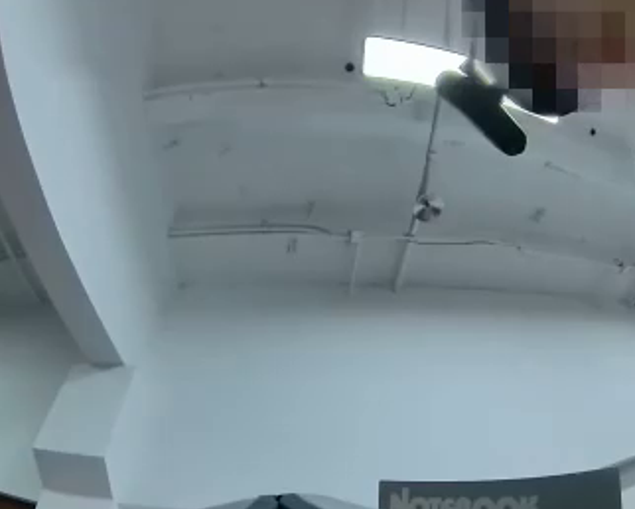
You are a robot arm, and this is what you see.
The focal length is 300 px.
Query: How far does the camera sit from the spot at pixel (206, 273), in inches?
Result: About 88.0 in.
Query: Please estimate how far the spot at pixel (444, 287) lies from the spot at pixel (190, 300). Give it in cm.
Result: Best guess: 205.6 cm.
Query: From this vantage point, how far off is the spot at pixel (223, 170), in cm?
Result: I'd estimate 217.3 cm.
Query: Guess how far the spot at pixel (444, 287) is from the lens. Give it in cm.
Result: Estimated at 247.7 cm.
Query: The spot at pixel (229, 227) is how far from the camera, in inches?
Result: Somewhere near 84.1 in.
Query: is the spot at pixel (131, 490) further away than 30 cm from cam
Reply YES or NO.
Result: YES
